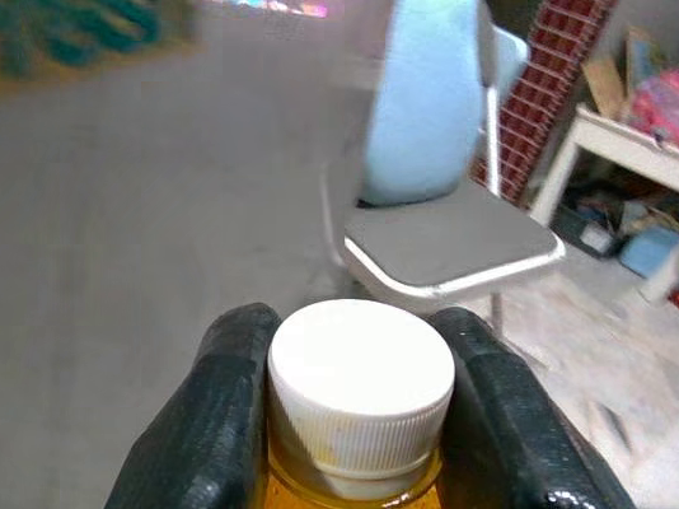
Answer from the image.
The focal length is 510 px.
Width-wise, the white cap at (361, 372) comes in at 2.5 cm.
